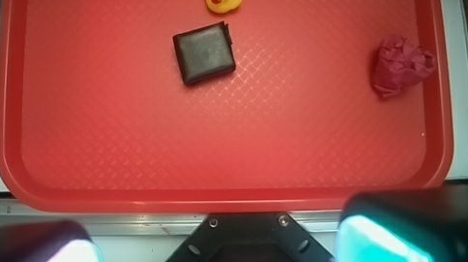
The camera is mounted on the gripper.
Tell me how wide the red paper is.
49 mm

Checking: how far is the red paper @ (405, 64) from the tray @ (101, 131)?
About 268 mm apart.

